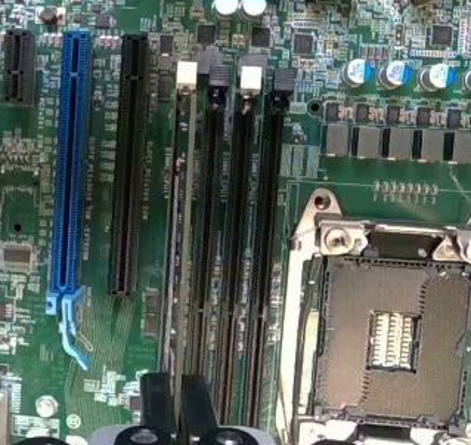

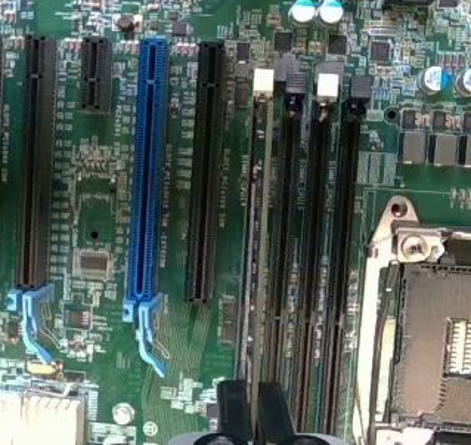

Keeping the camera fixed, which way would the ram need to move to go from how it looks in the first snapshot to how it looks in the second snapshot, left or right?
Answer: right
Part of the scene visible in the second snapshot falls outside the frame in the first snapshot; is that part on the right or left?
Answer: left
